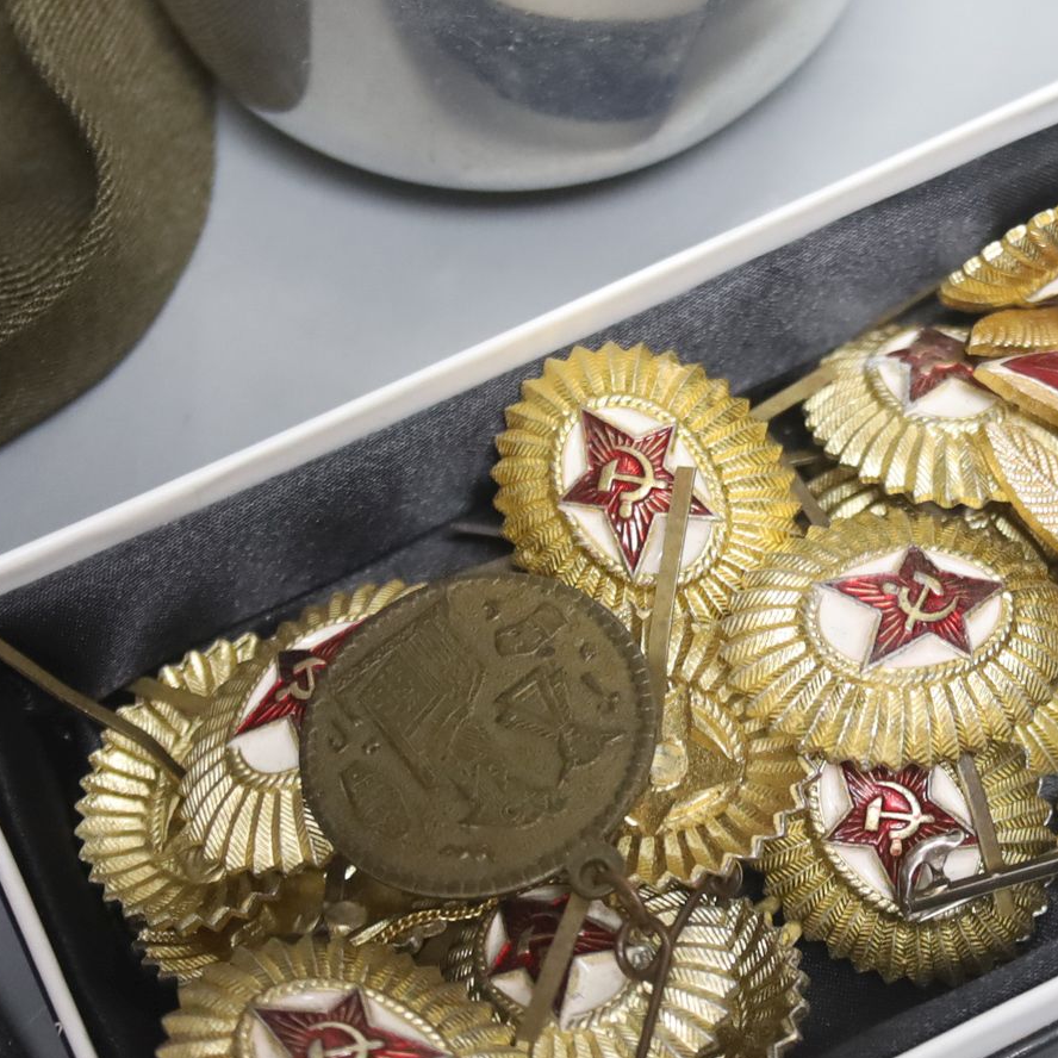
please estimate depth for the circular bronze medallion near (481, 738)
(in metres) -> 0.229 m
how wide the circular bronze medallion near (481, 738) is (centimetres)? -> 3.3 cm
